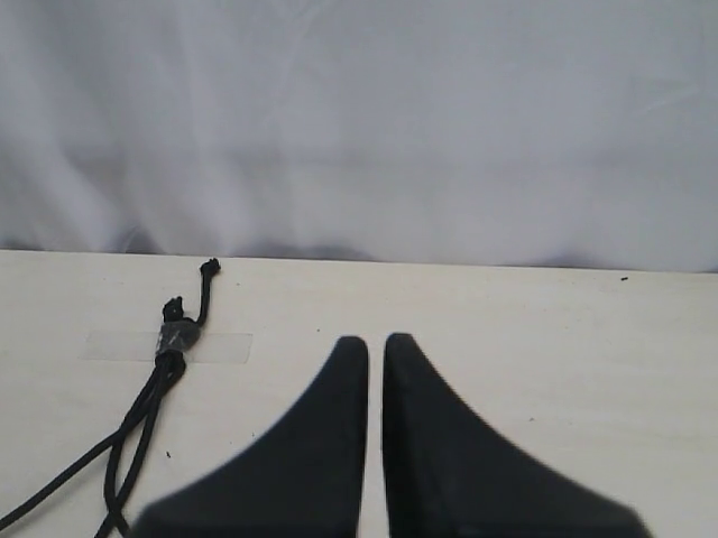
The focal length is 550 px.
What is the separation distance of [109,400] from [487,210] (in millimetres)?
352

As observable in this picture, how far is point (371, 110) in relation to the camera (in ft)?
1.47

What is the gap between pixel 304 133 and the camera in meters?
0.47

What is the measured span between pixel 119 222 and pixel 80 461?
0.25 m

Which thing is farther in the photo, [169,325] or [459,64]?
[169,325]

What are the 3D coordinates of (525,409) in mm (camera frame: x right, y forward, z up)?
(124, 410, -121)

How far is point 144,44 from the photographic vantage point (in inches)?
17.05

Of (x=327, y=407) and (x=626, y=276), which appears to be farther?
(x=626, y=276)

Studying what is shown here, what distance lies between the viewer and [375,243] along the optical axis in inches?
21.30

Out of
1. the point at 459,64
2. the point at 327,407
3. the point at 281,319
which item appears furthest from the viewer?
the point at 281,319

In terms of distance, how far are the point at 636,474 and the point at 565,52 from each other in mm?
296

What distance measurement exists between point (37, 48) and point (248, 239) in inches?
9.33

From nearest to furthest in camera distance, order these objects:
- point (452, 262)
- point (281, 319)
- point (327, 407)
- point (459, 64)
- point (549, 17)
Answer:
point (327, 407), point (549, 17), point (459, 64), point (281, 319), point (452, 262)

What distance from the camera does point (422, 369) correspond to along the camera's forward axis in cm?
9.8

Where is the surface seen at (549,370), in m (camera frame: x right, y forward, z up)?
(0.151, 0.437, -0.098)

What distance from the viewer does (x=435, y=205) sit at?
1.649ft

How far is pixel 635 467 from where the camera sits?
373 mm

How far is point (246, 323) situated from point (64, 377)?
149mm

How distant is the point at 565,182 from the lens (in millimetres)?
473

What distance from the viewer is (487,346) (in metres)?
0.46

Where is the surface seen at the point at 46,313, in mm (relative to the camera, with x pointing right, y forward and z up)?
(-286, 513, -62)

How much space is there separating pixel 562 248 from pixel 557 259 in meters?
0.01

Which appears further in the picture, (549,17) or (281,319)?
(281,319)
